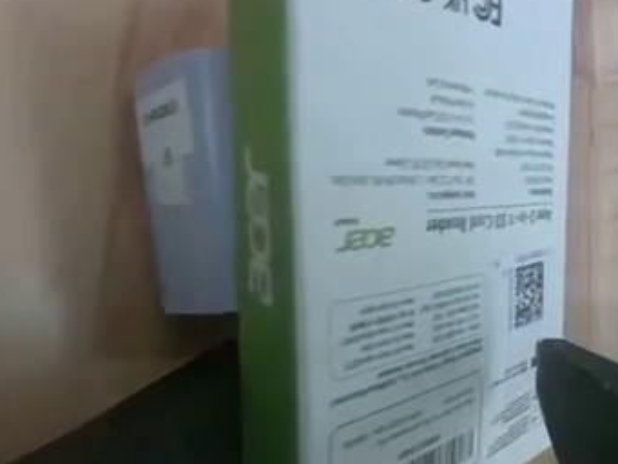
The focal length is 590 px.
* **the spot at pixel <593, 303> depth (inches):** 10.1
* **the spot at pixel <189, 125> depth value (inches):** 3.9
* **the spot at pixel <421, 13> distance from lens (inches):** 3.9
* **the spot at pixel <421, 13> distance from the spot at pixel <593, 303> (inches):** 8.0
